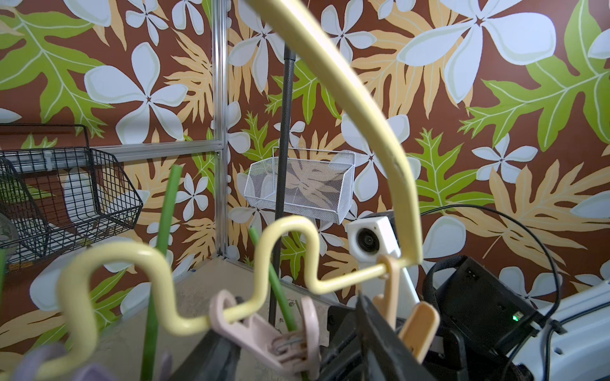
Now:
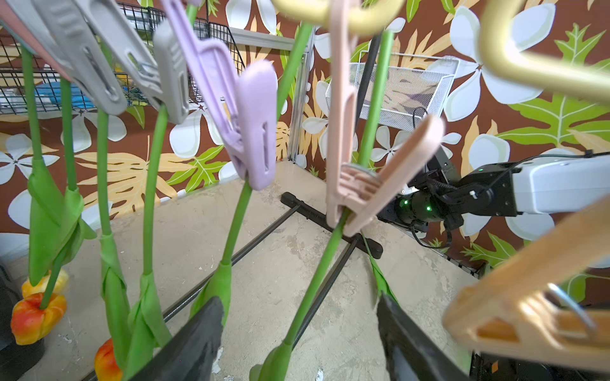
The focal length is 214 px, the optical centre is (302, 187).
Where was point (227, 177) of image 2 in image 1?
[133, 307]
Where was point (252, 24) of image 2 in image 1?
[153, 136]
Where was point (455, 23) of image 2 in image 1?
[344, 126]
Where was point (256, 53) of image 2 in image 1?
[162, 161]
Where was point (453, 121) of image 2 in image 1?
[364, 201]
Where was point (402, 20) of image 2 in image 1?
[302, 123]
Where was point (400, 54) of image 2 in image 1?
[307, 149]
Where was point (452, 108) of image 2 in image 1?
[360, 190]
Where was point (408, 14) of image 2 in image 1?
[306, 118]
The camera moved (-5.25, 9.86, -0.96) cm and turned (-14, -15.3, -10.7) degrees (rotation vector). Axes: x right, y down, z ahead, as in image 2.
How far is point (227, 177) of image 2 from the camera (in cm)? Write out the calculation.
Same point in image 1: (133, 307)
Lens distortion: small, but non-square pixels can throw off triangulation
Estimated depth: about 73.8 cm
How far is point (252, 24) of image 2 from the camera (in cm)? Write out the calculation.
Same point in image 1: (153, 136)
Lens distortion: small, but non-square pixels can throw off triangulation
Estimated depth: about 57.4 cm
